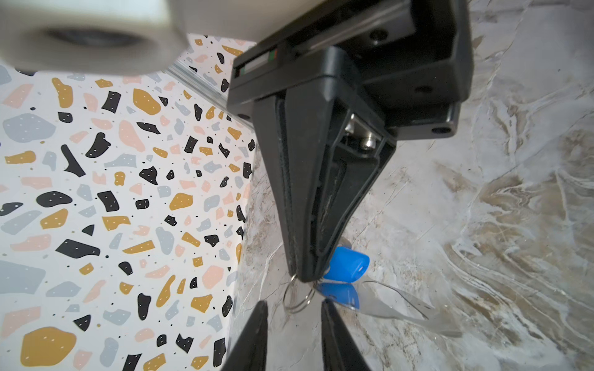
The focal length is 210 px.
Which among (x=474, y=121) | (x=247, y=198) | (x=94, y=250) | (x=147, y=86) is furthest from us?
(x=247, y=198)

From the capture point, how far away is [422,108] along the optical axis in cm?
8.8

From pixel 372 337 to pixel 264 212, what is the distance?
0.38 meters

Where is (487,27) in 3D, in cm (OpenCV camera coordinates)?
(31.4, -25.5, 33.5)

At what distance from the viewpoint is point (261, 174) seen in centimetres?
66.5

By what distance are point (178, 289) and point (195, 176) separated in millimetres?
279

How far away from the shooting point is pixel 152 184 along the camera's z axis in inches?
20.18

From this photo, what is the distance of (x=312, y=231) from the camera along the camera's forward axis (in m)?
0.09

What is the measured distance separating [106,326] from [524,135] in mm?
743

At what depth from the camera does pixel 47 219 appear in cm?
37.8

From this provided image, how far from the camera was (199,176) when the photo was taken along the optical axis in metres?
0.60

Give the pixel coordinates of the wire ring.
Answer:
[297,296]

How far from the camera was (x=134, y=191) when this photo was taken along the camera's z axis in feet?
1.58

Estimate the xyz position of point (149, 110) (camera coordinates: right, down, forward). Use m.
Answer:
(-0.373, -0.207, 0.542)

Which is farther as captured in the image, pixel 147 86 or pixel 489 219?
pixel 147 86

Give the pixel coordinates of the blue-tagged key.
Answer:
(347,263)

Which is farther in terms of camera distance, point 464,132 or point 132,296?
point 132,296

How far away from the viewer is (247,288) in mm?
546

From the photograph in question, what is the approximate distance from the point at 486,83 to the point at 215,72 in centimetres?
63.3
